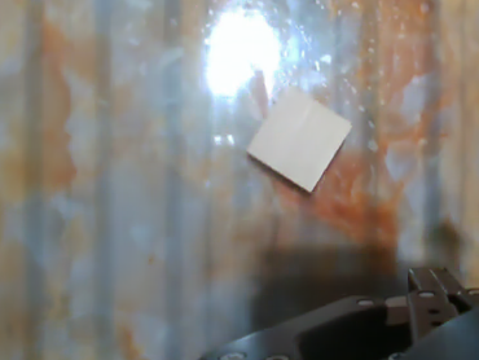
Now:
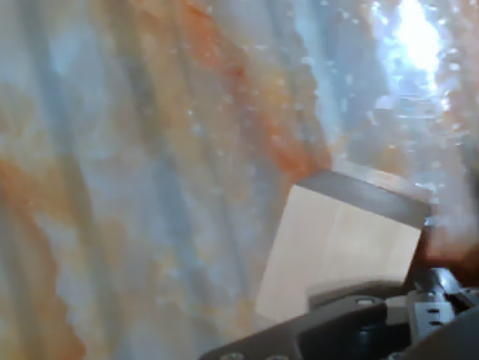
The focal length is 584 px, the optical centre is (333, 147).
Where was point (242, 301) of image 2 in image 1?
[206, 159]
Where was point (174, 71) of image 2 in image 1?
[199, 2]
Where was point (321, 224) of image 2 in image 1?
[291, 107]
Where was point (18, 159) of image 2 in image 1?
[63, 28]
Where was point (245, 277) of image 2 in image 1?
[212, 144]
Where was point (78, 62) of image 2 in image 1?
out of view
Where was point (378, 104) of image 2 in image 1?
[323, 59]
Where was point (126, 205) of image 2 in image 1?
[139, 79]
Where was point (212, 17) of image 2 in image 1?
out of view
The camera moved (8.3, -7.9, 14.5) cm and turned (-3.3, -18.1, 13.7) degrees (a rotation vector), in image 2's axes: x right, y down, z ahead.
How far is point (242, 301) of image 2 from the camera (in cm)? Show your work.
Match in image 1: (206, 159)
Lens distortion: small
Without the rotation = (206, 159) rotated by (3.3, 18.1, -13.7) degrees = (393, 133)
Parallax in y = 133 - 301 = -168 px
Pixels from centre = 133 - 147 = -14 px
Depth = (focal length * move down - pixels from centre * move ahead) / parallax = (584 * (-7.9) - (-14) * 14.5) / (-168) = (-4613.6 - (-203)) / (-168) = -4410.6 / (-168) = 26.3 cm
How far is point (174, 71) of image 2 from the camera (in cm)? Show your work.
Match in image 1: (199, 2)
Lens distortion: small
Without the rotation = (199, 2) rotated by (3.3, 18.1, -13.7) degrees = (350, -15)
Parallax in x = 350 - 174 = 176 px
Pixels from centre = 350 - 333 = 17 px
Depth = (focal length * move right - pixels from centre * move ahead) / parallax = (584 * 8.3 - 17 * 14.5) / 176 = (4847.2 - 246.5) / 176 = 4600.7 / 176 = 26.1 cm
